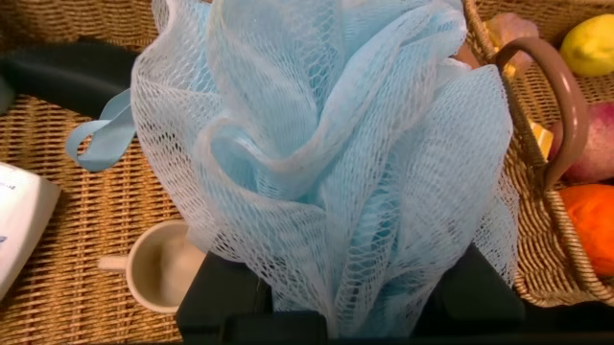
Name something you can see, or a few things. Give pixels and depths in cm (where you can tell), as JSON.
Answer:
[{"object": "pale-blue bath pouf", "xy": [326, 163]}, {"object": "white shampoo bottle", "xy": [19, 225], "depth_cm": 19.4}]

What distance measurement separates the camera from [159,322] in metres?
0.212

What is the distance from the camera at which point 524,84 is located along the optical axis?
36.3 cm

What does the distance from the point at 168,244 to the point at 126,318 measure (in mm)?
55

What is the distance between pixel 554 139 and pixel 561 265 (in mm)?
134

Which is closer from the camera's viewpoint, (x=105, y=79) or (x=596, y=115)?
(x=105, y=79)

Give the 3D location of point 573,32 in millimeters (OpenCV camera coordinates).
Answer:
(310, -158, 349)

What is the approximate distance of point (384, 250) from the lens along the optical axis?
2.77 inches

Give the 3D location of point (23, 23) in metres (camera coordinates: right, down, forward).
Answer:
(-0.228, -0.121, 0.253)

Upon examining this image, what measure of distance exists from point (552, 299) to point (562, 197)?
85 mm

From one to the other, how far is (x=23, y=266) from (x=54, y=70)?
141 millimetres

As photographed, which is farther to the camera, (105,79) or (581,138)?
(105,79)

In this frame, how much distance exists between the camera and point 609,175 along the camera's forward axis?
28.4 centimetres

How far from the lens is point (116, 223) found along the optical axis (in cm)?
23.2

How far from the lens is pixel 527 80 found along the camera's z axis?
0.366 metres

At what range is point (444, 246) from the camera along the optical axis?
7.0 centimetres

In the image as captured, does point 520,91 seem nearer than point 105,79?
No

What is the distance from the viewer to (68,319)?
20.3 cm
